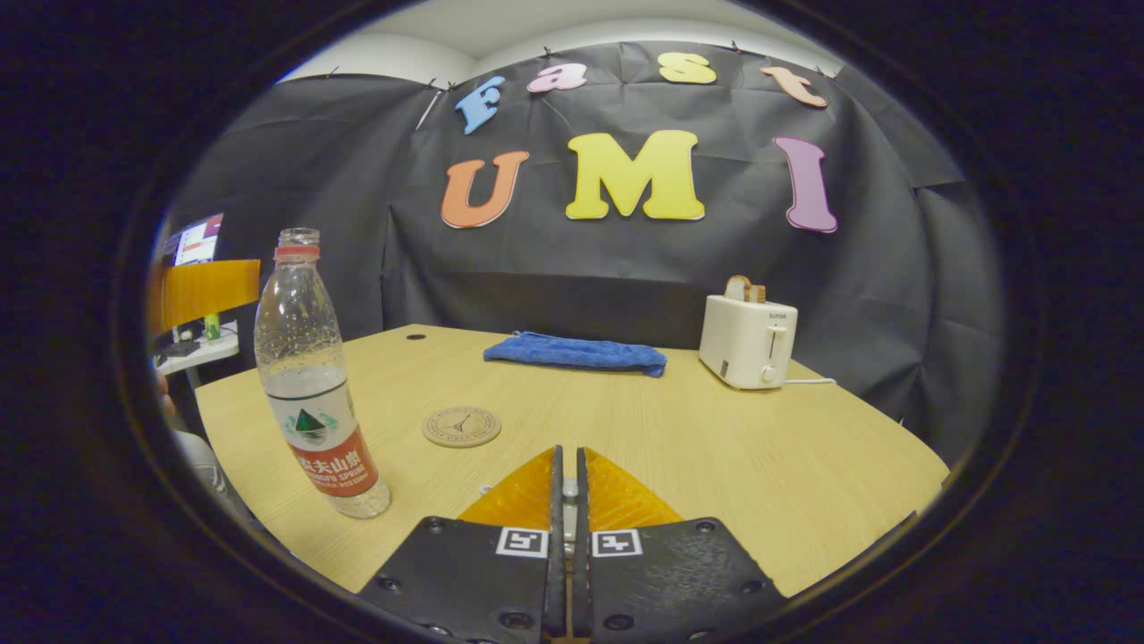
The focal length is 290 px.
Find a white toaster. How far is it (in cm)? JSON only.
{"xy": [747, 341], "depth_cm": 40.6}
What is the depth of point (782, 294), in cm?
55.1
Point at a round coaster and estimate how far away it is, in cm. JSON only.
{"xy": [462, 427], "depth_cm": 28.9}
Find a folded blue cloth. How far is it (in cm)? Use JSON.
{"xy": [576, 352], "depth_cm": 55.5}
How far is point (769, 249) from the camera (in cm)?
53.2
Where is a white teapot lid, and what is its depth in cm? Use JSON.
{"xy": [569, 487], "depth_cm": 10.3}
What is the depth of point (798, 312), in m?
0.546
